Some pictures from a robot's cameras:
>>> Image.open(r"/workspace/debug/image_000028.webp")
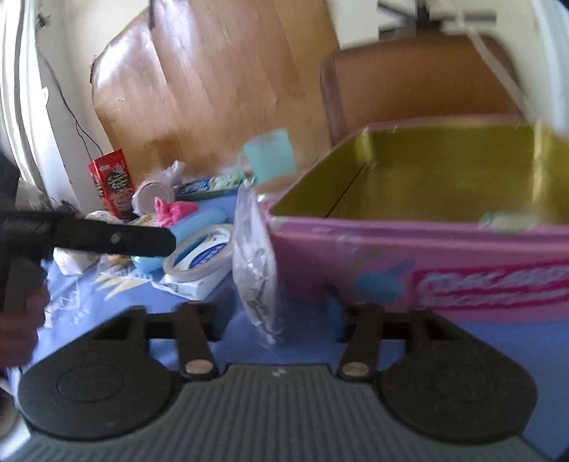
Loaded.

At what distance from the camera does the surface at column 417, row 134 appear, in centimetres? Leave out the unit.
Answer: 32.4
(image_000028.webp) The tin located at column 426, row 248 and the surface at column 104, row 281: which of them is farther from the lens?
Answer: surface at column 104, row 281
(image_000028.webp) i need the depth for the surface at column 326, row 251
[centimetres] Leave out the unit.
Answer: 14.5
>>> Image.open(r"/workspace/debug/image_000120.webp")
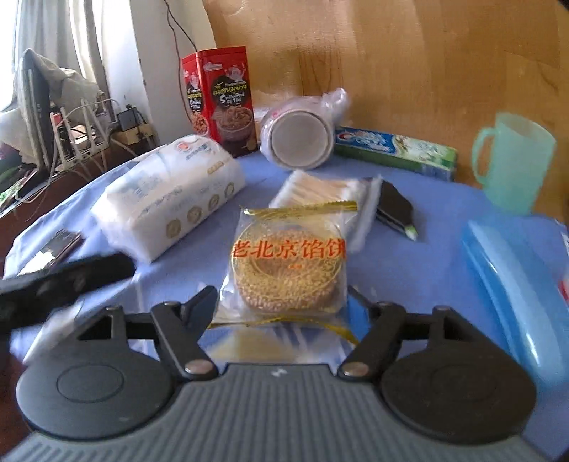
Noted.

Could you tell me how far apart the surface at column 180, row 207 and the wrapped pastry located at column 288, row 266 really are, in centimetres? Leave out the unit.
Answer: 12.7
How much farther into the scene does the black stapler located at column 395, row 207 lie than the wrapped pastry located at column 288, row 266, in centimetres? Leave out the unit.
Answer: 8.0
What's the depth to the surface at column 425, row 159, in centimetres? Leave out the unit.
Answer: 28.5
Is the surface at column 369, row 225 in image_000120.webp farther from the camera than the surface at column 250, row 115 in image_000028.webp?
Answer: No
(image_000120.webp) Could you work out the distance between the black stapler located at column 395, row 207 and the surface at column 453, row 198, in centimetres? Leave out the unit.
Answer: 9.4
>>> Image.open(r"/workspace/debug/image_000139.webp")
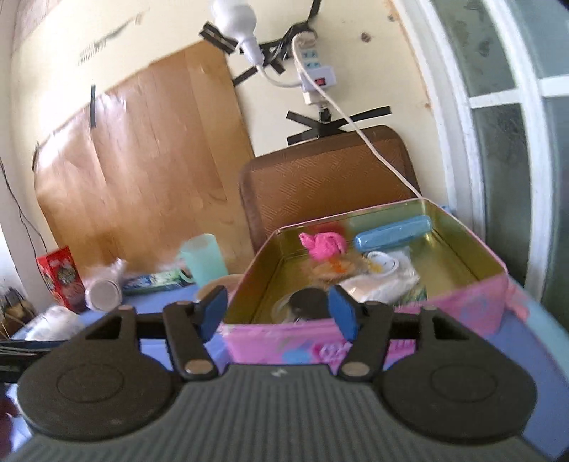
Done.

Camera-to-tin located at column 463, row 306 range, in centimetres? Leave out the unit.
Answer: 18.9
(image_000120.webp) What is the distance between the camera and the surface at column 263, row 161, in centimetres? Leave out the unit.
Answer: 37.1
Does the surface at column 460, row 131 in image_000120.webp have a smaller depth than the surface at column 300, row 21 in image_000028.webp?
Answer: Yes
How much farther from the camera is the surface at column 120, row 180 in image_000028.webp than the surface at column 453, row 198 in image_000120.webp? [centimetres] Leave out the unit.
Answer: 35.7
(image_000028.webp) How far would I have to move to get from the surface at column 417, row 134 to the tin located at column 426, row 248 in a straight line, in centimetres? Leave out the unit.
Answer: 28.8
